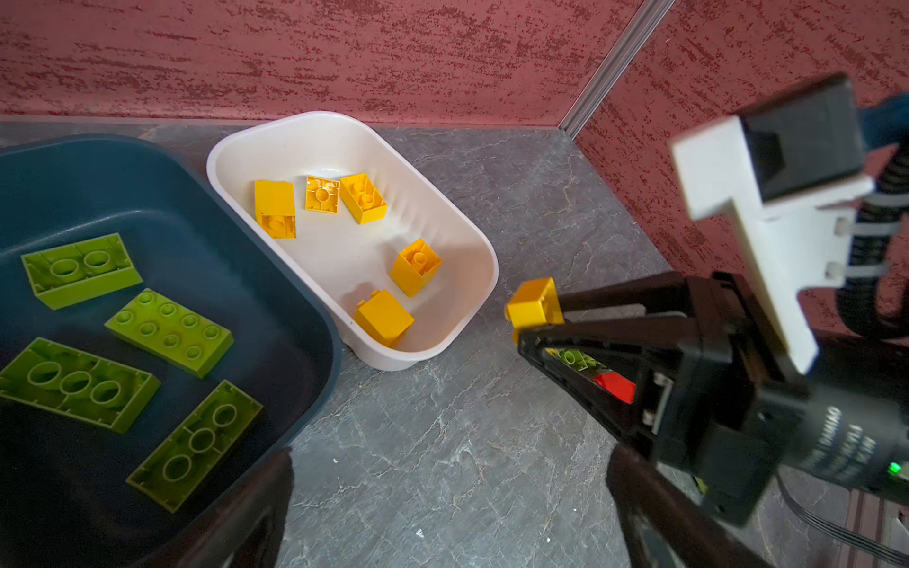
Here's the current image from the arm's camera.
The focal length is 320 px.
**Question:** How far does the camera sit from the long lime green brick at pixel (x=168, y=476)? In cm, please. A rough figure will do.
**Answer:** 18 centimeters

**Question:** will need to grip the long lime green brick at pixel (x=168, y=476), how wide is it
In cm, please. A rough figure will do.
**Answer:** 3 centimeters

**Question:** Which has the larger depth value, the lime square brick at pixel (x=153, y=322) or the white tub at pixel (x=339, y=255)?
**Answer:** the white tub

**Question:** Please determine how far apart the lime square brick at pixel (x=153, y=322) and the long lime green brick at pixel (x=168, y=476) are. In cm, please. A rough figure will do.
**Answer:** 9 centimeters

